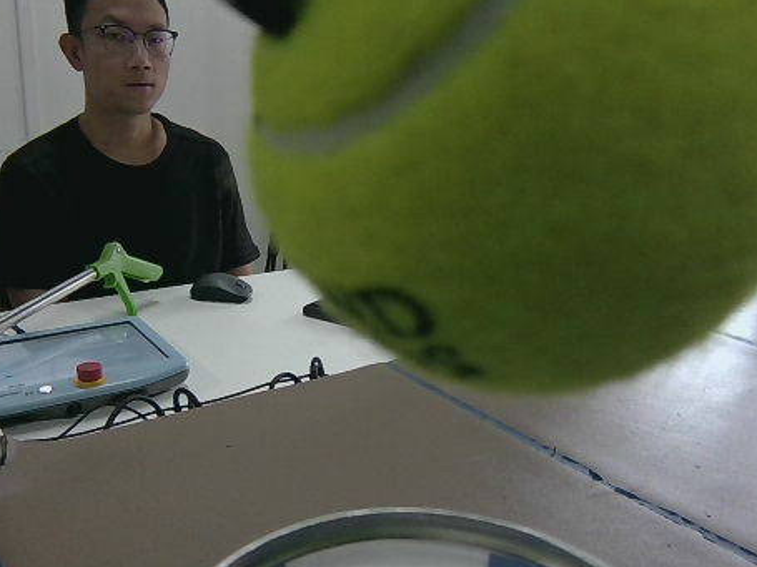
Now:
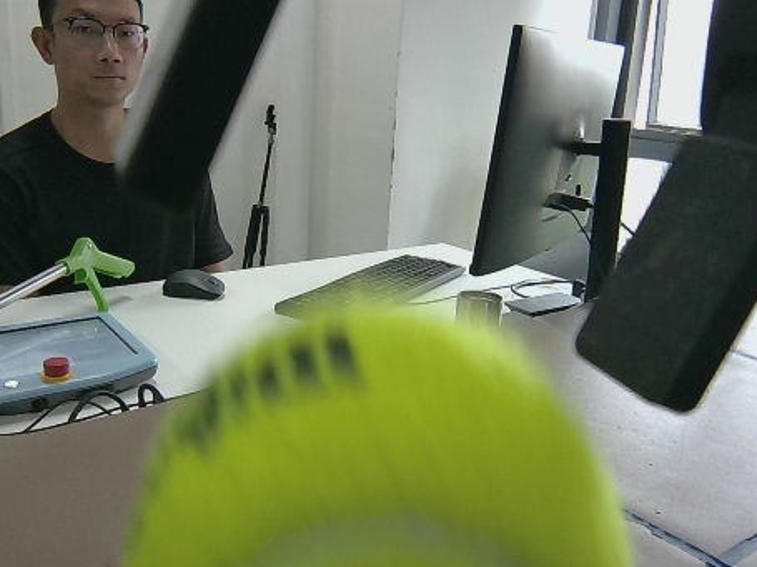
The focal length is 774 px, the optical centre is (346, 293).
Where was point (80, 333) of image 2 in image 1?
[111, 338]
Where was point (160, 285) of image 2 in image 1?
[188, 288]
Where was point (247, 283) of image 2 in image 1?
[274, 286]
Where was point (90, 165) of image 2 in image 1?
[118, 168]
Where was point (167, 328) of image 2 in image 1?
[197, 332]
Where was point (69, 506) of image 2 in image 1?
[111, 511]
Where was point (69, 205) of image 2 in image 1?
[97, 209]
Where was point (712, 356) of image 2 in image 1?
moved
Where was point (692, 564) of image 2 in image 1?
out of view
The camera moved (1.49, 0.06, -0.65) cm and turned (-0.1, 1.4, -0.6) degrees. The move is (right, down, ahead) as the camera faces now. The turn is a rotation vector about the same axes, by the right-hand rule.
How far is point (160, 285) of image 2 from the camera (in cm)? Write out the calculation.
Same point in image 1: (188, 288)
Lens distortion: small
With the camera's turn undone = (188, 288) rotated by (0.1, -1.4, 0.6) degrees = (168, 285)
Disparity in x = 168 - 160 = 8 px, too small to triangulate
Depth by eye ≈ 138.5 cm
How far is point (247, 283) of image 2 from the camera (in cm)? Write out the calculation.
Same point in image 1: (274, 286)
Lens distortion: small
With the camera's turn undone = (274, 286) rotated by (0.1, -1.4, 0.6) degrees = (255, 284)
Disparity in x = 255 - 247 = 8 px, too small to triangulate
Depth by eye ≈ 142.2 cm
